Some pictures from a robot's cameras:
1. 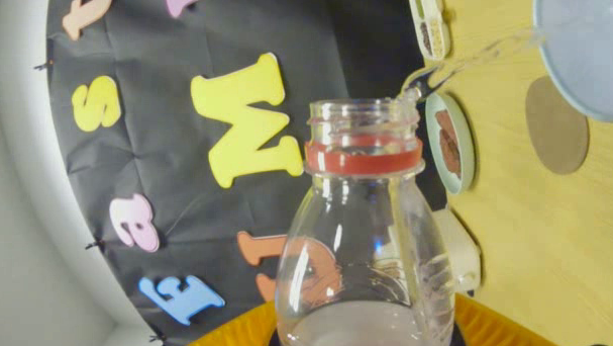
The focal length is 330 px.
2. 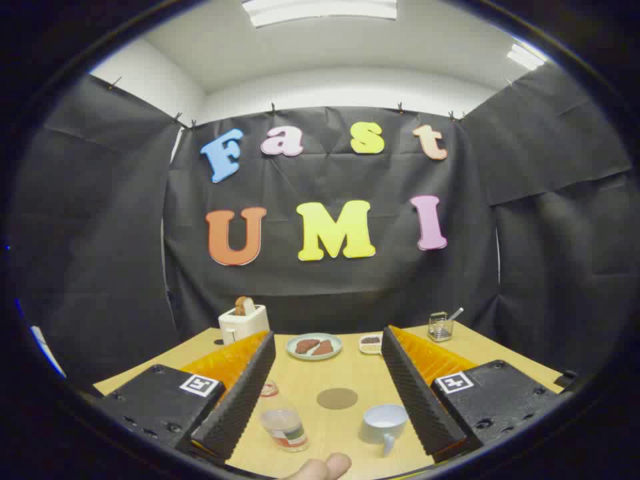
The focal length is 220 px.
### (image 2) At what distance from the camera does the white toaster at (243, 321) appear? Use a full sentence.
The distance from the camera to the white toaster at (243, 321) is 62.0 cm.

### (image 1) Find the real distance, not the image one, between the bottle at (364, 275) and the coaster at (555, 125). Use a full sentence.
The distance separating the bottle at (364, 275) and the coaster at (555, 125) is roughly 25.9 cm.

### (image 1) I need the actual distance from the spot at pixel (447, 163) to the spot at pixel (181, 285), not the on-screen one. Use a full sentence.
From the spot at pixel (447, 163) to the spot at pixel (181, 285) it is 94.5 cm.

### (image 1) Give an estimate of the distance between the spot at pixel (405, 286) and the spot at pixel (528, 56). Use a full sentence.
The actual distance between the spot at pixel (405, 286) and the spot at pixel (528, 56) is close to 27.8 cm.

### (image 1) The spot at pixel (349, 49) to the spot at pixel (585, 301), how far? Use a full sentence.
From the spot at pixel (349, 49) to the spot at pixel (585, 301) it is 73.7 cm.

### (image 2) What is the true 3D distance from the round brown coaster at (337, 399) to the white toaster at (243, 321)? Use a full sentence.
Taking depth into account, the round brown coaster at (337, 399) and the white toaster at (243, 321) are 40.8 cm apart.

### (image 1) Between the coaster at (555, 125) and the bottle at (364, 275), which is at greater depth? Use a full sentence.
Depth comparison of the coaster at (555, 125) and the bottle at (364, 275): the farther is the coaster.

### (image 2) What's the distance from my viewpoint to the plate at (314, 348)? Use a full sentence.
From the lens, the plate at (314, 348) is about 68.8 cm away.

